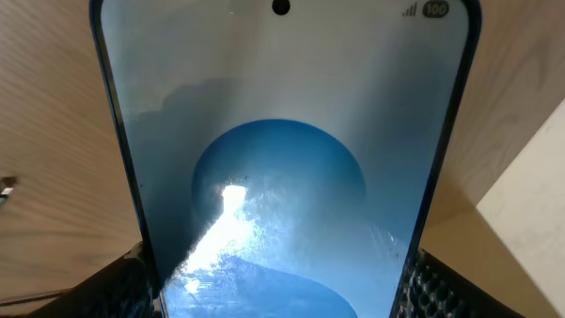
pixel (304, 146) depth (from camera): 7.3 centimeters
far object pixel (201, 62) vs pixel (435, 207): pixel (435, 207)
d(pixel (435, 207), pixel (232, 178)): 70.3 centimeters
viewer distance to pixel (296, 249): 8.7 centimeters
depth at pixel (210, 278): 9.2 centimeters
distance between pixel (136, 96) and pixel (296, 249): 5.7 centimeters
